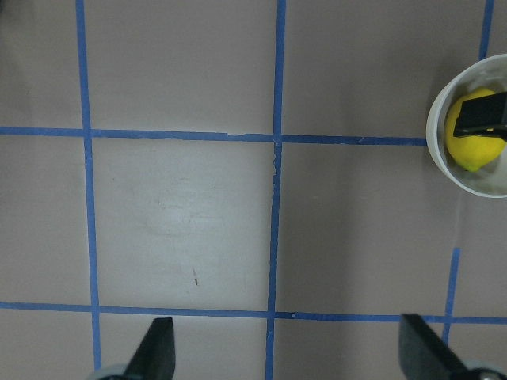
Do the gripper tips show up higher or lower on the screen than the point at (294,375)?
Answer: Higher
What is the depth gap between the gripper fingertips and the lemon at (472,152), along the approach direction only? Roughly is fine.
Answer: 256 millimeters
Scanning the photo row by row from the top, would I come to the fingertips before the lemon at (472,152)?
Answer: No
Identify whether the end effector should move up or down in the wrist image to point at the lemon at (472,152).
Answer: Up
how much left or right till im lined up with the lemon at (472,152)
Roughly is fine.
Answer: 225 millimeters right
